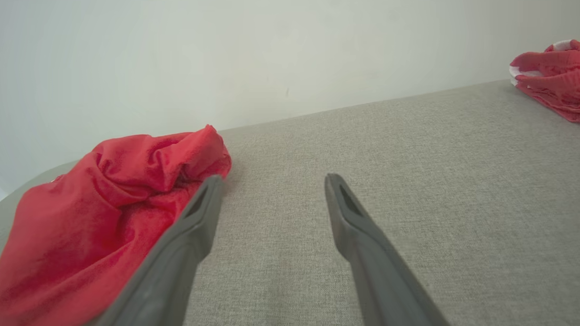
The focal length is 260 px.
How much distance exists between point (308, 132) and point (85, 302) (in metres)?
0.282

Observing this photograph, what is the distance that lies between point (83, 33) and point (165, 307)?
0.741m

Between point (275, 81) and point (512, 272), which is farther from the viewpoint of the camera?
point (275, 81)

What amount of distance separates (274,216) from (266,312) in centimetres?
8.1

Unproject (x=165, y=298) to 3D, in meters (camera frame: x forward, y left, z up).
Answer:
(0.059, 0.030, -0.033)

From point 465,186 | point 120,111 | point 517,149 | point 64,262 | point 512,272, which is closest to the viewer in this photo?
point 512,272

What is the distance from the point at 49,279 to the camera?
161 millimetres

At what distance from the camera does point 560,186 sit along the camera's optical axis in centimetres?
18.1

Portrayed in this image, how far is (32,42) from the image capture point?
1.918 feet

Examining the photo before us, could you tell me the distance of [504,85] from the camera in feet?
1.139

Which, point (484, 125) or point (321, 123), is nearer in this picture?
point (484, 125)

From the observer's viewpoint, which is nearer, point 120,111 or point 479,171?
point 479,171

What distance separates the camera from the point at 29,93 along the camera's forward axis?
2.151 ft

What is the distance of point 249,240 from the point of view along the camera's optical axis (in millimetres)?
205

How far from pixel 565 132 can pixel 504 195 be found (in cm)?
11.3

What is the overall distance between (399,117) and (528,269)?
219mm

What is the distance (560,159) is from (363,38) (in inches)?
15.20

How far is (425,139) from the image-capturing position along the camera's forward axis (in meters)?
0.267

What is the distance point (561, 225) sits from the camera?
0.158 metres

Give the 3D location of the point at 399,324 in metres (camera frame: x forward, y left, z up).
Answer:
(0.057, -0.025, -0.037)

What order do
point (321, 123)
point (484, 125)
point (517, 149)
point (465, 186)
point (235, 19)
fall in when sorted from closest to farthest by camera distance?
1. point (465, 186)
2. point (517, 149)
3. point (484, 125)
4. point (321, 123)
5. point (235, 19)

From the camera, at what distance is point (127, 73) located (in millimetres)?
593

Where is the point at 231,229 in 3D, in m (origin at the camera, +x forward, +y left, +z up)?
(0.219, 0.051, -0.058)
